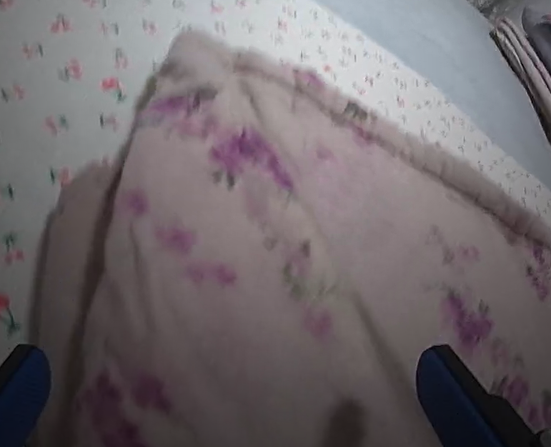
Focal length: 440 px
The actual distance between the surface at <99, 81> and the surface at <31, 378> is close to 18.4 cm.
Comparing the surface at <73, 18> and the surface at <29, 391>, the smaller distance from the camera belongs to the surface at <29, 391>.
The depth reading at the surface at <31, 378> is 9.8 cm.
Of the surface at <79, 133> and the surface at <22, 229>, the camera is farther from the surface at <79, 133>.
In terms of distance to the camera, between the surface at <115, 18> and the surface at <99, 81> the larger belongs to the surface at <115, 18>.
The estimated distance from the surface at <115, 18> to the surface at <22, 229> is 17.4 cm.
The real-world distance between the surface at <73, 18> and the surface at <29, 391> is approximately 23.9 cm.
